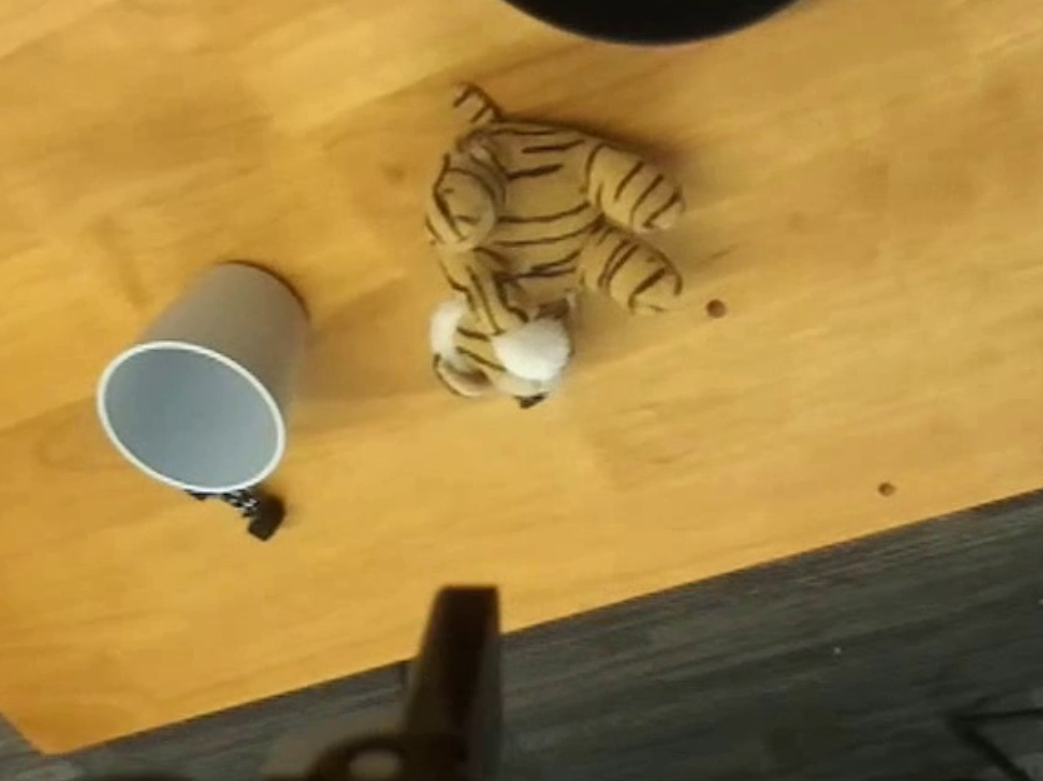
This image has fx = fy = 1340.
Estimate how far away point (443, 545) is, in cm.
70.3
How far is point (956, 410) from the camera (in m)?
0.617
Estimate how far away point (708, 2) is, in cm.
45.7
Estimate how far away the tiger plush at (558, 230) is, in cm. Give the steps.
True size ~ 11.2 cm
Endpoints: (516, 398), (583, 133)
Apparent size = sqrt((583 - 516)**2 + (398 - 133)**2) = 273 px
Depth = focal length * true size / apparent size = 1340 * 11.2 / 273 = 55.0 cm
